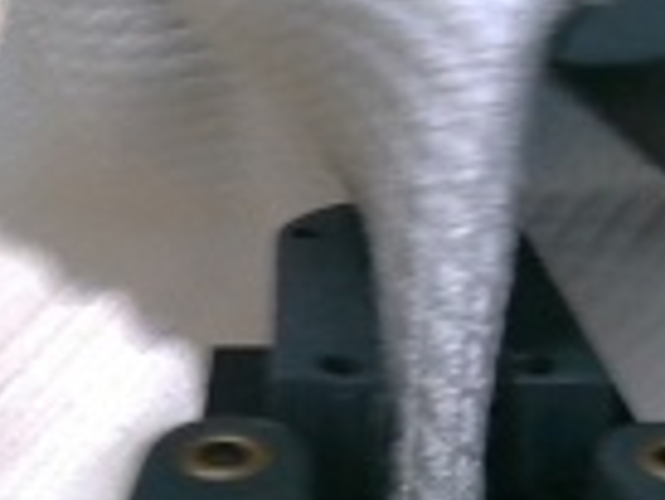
Operator: Quick check: how far is the spot at [487, 487] from the spot at [41, 429]? (Unit: centimeters) Just the number.
Robot: 13.6
Operator: The spot at [26, 395] vs the spot at [487, 487]: is the first one farther from the camera? (yes/no)
Robot: yes
Operator: Need depth of the spot at [347, 347] from the camera. (Unit: centimeters) Just the number.
Robot: 8.1
Operator: What depth would a depth sensor at the camera report for the spot at [555, 211]? (Unit: centimeters) Just the number.
Robot: 11.8
